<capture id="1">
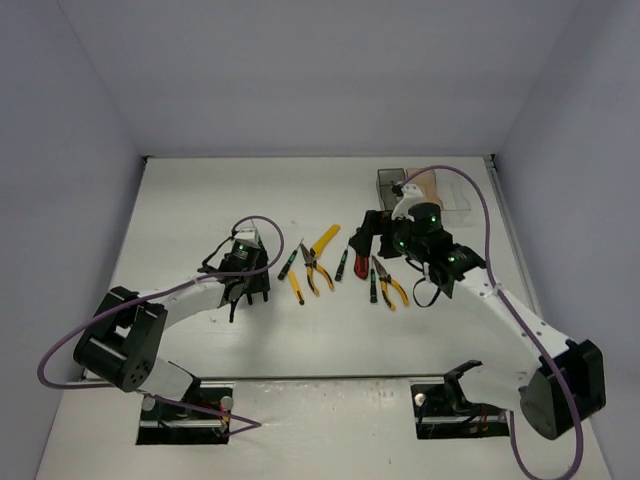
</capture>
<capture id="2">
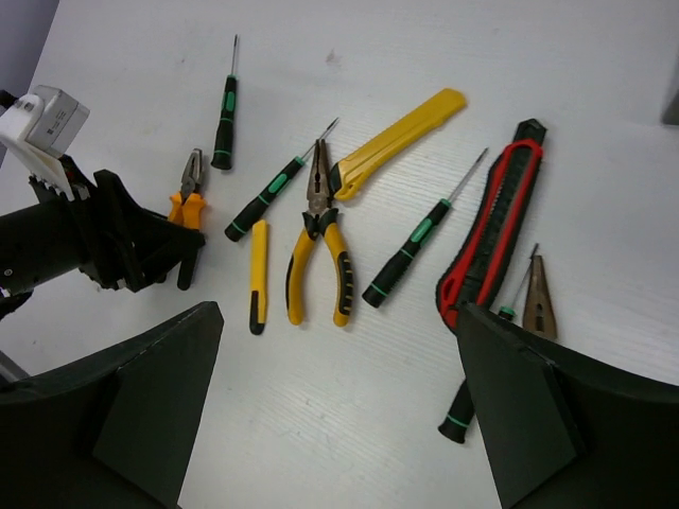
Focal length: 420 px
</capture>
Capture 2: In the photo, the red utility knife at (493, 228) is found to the right of the gripper.
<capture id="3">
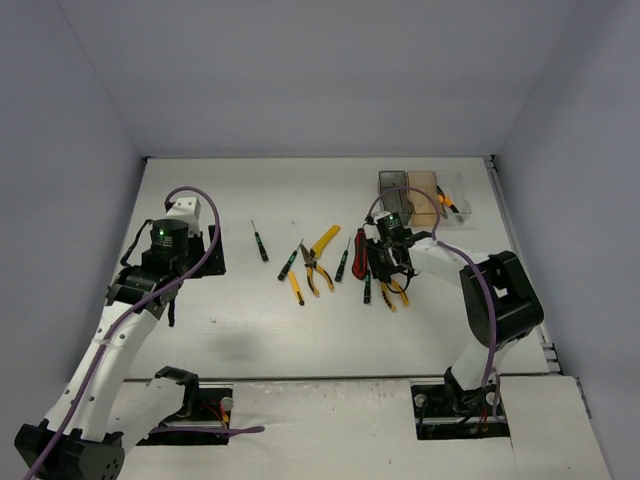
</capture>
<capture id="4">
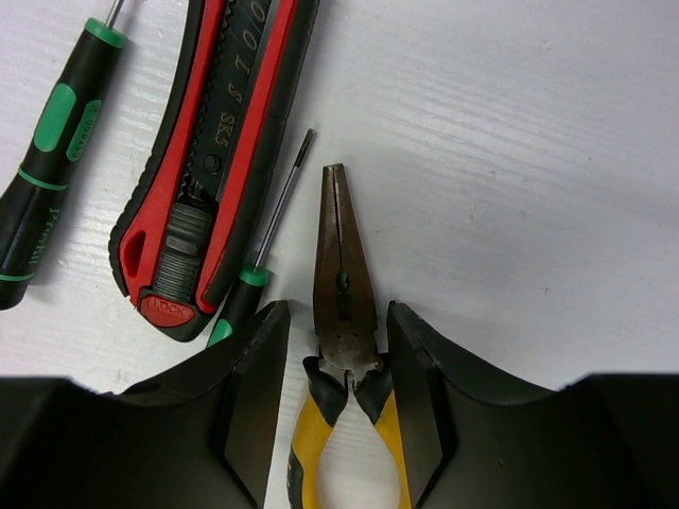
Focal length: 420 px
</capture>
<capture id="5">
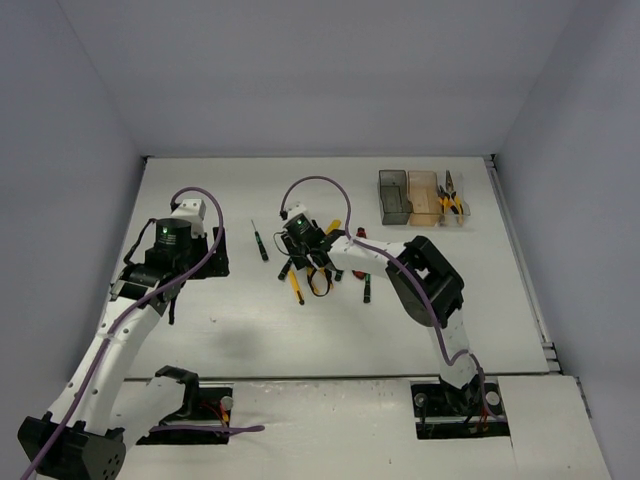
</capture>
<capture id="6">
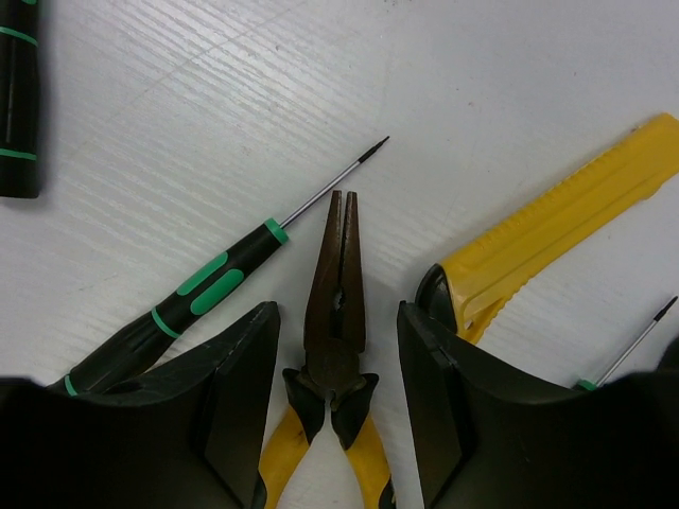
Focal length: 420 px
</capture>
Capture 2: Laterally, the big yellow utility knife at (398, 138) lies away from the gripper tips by 4.8 centimetres to the right.
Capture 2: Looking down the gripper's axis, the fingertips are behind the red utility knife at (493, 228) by 12.0 centimetres.
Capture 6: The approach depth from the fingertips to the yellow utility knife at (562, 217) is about 2.6 centimetres.
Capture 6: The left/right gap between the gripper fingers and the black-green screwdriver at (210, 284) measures 4.1 centimetres to the left.
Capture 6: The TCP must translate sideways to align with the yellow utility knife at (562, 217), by 8.2 centimetres to the right.
